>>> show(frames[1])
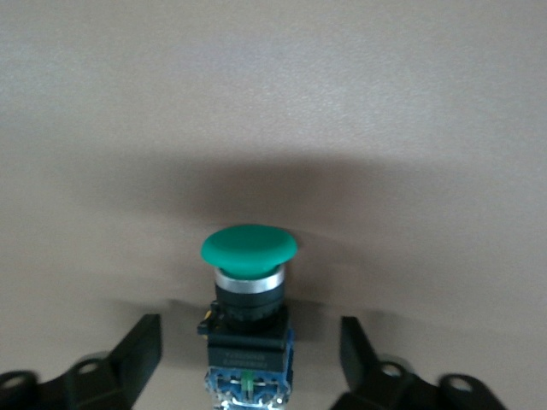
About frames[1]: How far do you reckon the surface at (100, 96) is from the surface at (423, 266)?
Close to 16.5 cm.
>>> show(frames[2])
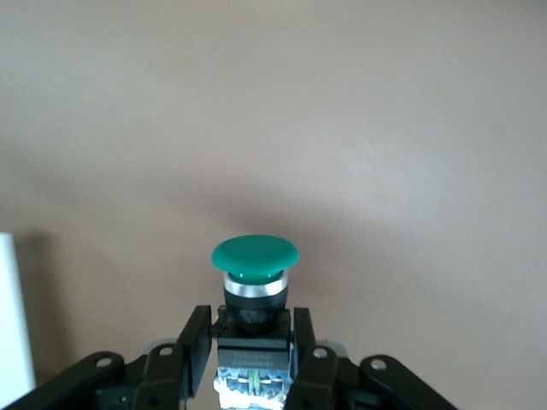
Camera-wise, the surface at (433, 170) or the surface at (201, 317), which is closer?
The surface at (201, 317) is the nearer one.
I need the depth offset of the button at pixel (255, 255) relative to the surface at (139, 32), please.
About -21.5 cm.
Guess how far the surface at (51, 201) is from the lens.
Roughly 39.0 cm.
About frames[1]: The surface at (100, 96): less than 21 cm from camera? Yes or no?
Yes
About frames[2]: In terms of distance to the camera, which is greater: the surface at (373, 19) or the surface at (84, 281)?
The surface at (84, 281) is further away.
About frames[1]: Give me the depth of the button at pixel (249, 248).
Depth: 13.1 cm.
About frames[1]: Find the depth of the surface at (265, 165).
Approximately 14.8 cm.
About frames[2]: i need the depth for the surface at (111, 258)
38.3 cm, roughly.
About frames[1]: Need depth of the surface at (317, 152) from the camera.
Approximately 14.4 cm.
